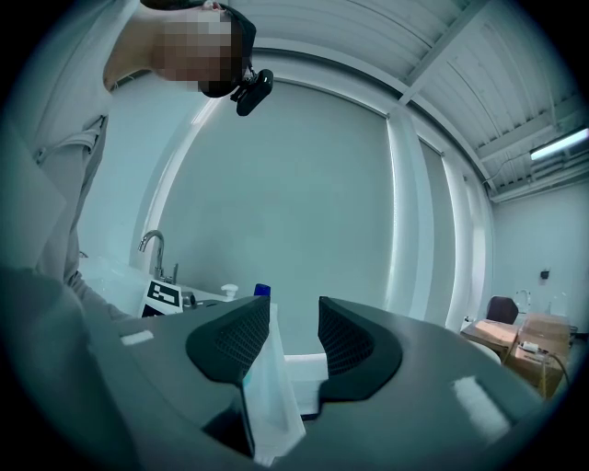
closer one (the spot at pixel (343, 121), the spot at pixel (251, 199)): The spot at pixel (251, 199).
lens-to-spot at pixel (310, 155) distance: 0.829 m.
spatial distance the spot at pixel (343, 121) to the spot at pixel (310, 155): 0.525 m.
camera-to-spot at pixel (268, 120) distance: 0.816 m.
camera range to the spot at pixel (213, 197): 0.692 m.
